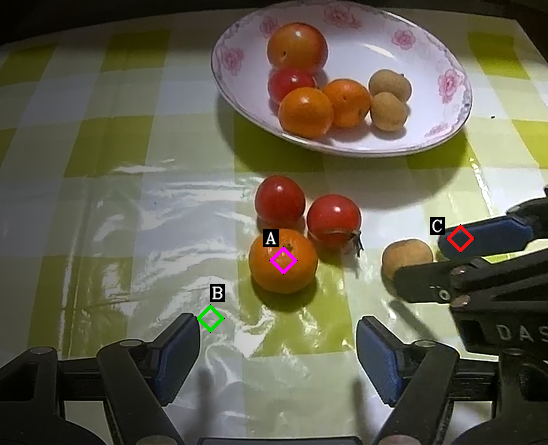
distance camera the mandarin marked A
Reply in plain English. I'd estimate 19.4 centimetres.
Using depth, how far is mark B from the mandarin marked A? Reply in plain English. Best guess: 4.6 centimetres.
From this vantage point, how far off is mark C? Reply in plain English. It's 20.0 centimetres away.
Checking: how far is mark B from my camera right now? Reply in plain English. It's 19.9 centimetres away.
